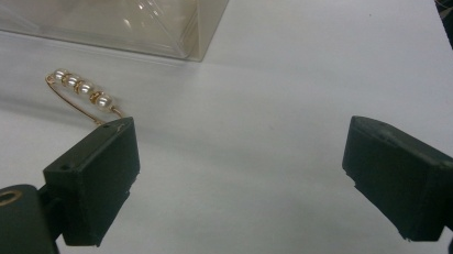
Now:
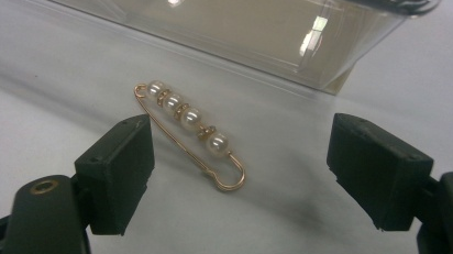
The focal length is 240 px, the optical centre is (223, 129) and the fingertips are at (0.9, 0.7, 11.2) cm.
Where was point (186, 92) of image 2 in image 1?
[86, 75]
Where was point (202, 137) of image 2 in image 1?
[93, 100]
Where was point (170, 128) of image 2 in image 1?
[73, 100]
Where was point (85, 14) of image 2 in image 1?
[8, 33]
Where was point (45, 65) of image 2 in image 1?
out of view
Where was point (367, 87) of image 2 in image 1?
[226, 53]
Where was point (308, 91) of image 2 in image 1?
[180, 62]
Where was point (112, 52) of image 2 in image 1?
[30, 56]
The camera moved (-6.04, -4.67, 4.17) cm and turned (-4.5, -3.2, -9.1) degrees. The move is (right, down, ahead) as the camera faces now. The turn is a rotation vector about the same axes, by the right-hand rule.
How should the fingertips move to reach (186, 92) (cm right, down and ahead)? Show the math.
In image 1: (86, 75)
Lens distortion: small
Corrected for the turn = (86, 75) rotated by (4.5, 3.2, 9.1) degrees = (112, 37)
Disparity in x = 112 - 186 = -74 px
Pixels from centre = 112 - 223 = -111 px
Depth = (focal length × move right - pixels from centre × move ahead) / disparity = (240 × (-6.04) - (-111) × 4.17) / (-74) = (-1449.6 - (-462.87)) / (-74) = -986.73 / (-74) = 13.3 cm
Right of the camera = (x - centre x) × depth / focal length = (186 - 223) × 13.3 / 240 = -2.1 cm
Down from the camera = (y - centre y) × depth / focal length = (92 - 129) × 13.3 / 240 = -2.1 cm
From the fingertips = (right, down, depth) - fingertips = (-2.1, -2.1, 13.3) - (0.9, 0.7, 11.2) = (-3.0, -2.8, 2.1) cm
Would closing now pinch that exact spot? no
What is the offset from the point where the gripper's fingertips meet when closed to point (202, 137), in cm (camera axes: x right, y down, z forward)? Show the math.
In image 1: (93, 100)
Lens distortion: small
Corrected for the turn = (93, 100) rotated by (4.5, 3.2, 9.1) degrees = (115, 63)
Disparity in x = 115 - 202 = -87 px
Pixels from centre = 115 - 223 = -108 px
Depth = (focal length × move right - pixels from centre × move ahead) / disparity = (240 × (-6.04) - (-108) × 4.17) / (-87) = (-1449.6 - (-450.36)) / (-87) = -999.24 / (-87) = 11.5 cm
Right of the camera = (x - centre x) × depth / focal length = (202 - 223) × 11.5 / 240 = -1.0 cm
Down from the camera = (y - centre y) × depth / focal length = (137 - 129) × 11.5 / 240 = 0.4 cm
From the fingertips = (right, down, depth) - fingertips = (-1.0, 0.4, 11.5) - (0.9, 0.7, 11.2) = (-1.9, -0.3, 0.3) cm
Would closing now pinch that exact spot? yes
